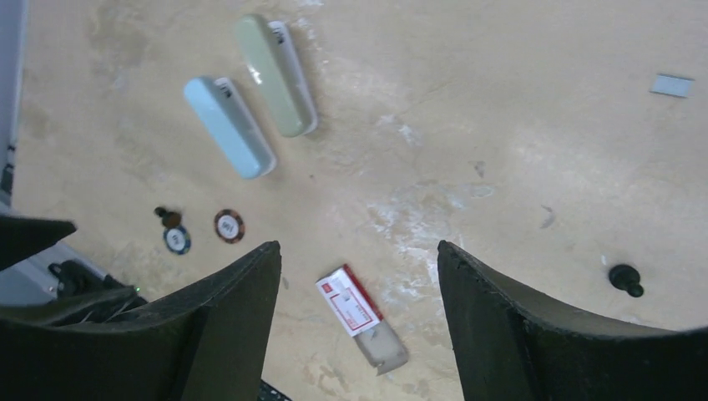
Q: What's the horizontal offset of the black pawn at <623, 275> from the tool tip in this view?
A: Right: 212 millimeters.
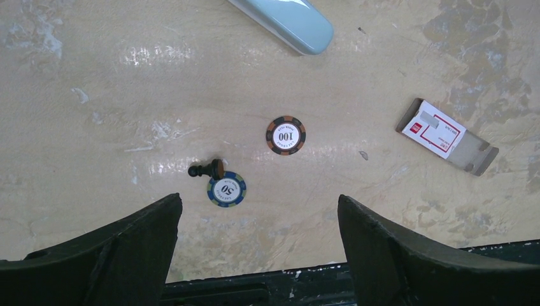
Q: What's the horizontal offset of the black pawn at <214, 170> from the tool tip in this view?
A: Left: 47 millimeters.
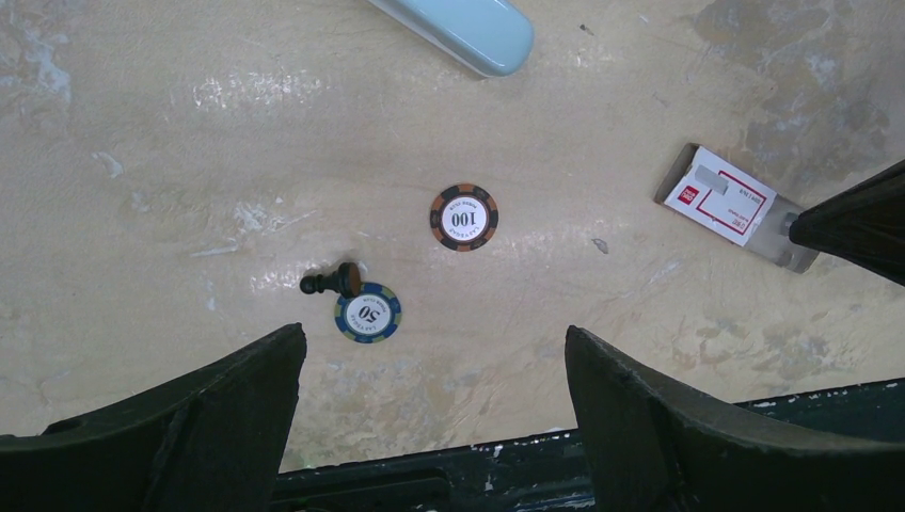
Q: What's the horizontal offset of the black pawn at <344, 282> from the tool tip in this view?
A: Left: 55 millimeters.
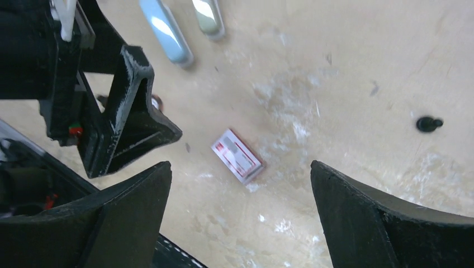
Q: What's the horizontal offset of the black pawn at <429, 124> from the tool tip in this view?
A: Right: 227 millimeters.
